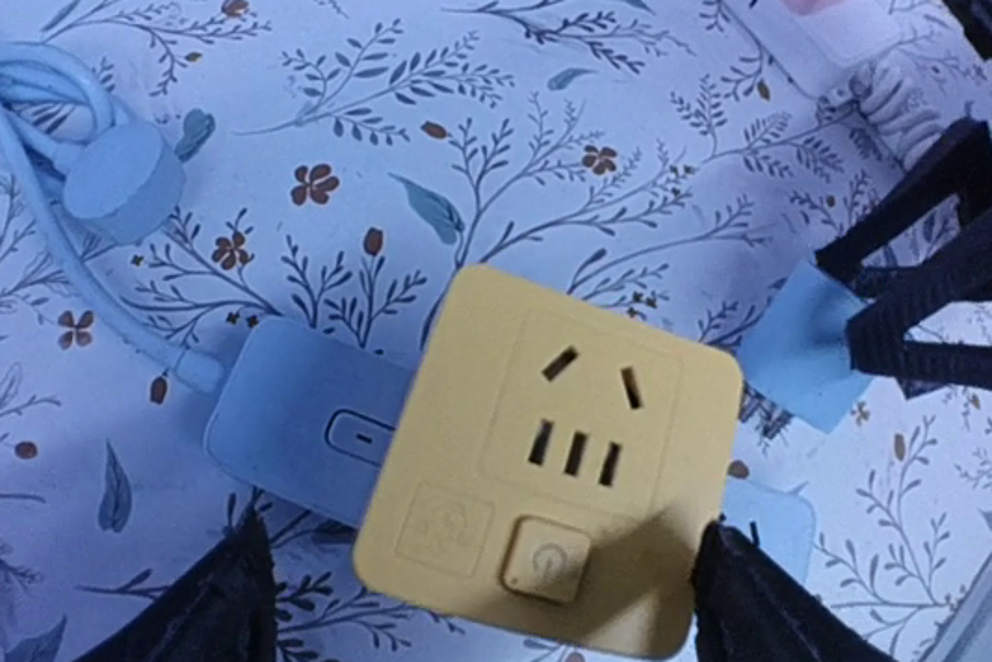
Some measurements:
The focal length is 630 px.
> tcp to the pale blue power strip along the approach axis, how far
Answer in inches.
2.0
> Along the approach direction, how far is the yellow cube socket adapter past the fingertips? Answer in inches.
0.5
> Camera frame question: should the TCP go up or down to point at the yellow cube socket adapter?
up
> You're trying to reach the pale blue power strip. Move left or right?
left
